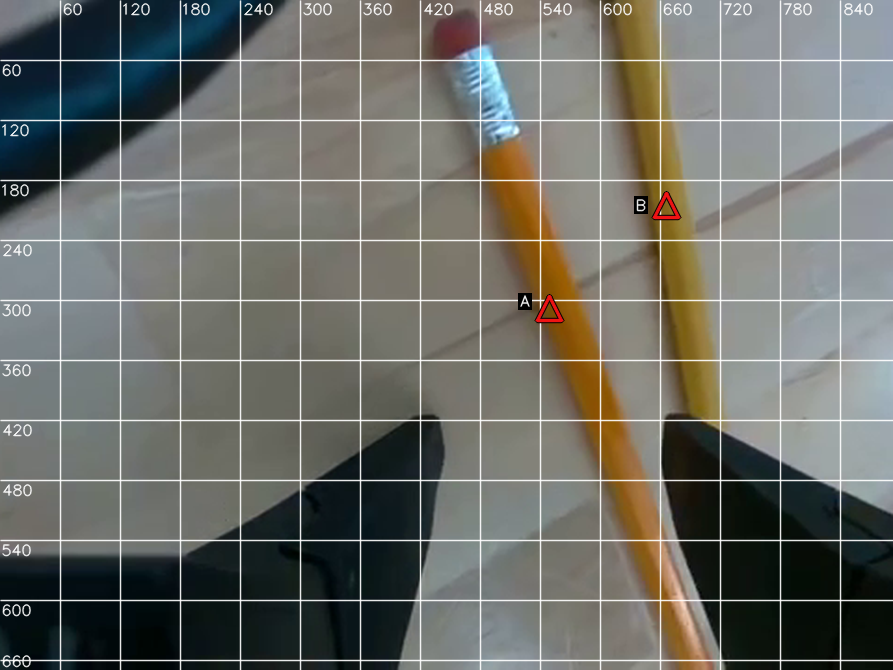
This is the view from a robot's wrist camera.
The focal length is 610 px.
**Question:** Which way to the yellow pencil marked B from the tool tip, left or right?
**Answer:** Right.

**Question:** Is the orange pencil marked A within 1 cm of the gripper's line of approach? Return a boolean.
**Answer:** False

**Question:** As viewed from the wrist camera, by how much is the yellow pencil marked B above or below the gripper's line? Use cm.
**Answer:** Up 4.2 cm.

